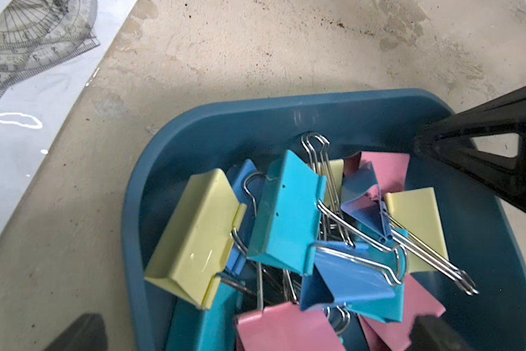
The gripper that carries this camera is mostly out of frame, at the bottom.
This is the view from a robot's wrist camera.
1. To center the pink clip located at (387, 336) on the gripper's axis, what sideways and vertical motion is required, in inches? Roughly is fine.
right by 3 in, down by 5 in
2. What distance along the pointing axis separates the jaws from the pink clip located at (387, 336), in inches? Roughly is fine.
3 in
